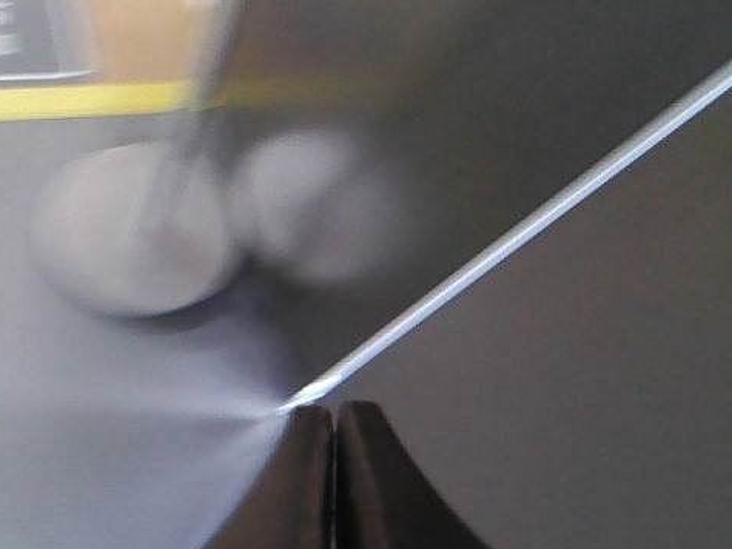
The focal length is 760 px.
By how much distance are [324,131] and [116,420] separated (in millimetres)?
546

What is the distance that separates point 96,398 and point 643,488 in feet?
2.752

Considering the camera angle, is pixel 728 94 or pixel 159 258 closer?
pixel 728 94

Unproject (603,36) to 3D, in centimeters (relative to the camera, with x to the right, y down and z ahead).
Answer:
(16.5, -16.6, 54.4)

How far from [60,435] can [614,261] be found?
0.850 metres

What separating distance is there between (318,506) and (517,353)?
23.88 inches

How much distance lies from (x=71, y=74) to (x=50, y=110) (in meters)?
0.091

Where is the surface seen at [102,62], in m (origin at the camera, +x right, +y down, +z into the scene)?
(-0.500, -0.402, 1.435)

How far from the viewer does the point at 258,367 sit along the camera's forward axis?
1.220 meters

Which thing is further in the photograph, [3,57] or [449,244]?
[3,57]

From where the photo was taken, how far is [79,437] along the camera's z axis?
3.610 ft

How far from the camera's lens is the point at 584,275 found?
23.55 inches

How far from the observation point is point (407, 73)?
0.739m

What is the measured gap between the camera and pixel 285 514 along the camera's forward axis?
0.084 m

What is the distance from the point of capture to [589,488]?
0.599 metres

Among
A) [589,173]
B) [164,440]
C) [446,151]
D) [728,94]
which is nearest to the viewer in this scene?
[728,94]

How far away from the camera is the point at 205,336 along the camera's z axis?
4.018ft

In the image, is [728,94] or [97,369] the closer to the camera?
[728,94]

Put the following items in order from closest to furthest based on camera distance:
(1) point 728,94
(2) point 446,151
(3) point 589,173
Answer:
1. (1) point 728,94
2. (3) point 589,173
3. (2) point 446,151

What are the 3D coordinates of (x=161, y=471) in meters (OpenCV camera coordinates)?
(-0.300, 0.288, 1.107)

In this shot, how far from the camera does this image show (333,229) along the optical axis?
96.1cm

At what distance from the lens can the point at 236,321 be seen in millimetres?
1253

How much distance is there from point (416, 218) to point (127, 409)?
60.3 cm
